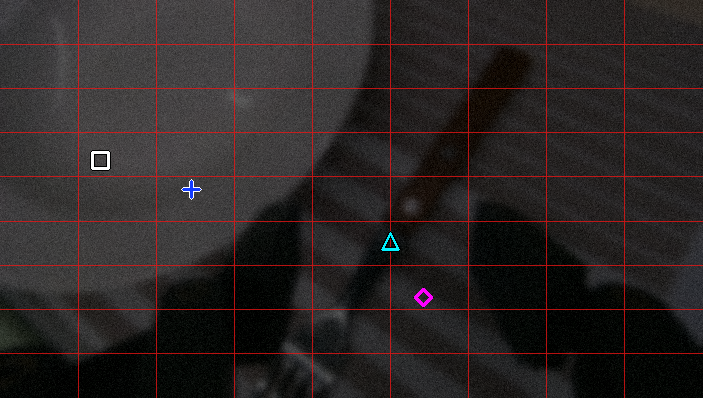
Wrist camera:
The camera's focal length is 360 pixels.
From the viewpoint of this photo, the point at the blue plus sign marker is 142 millimeters away.
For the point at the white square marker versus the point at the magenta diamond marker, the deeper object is the point at the white square marker.
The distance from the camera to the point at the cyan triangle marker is 148 millimeters.
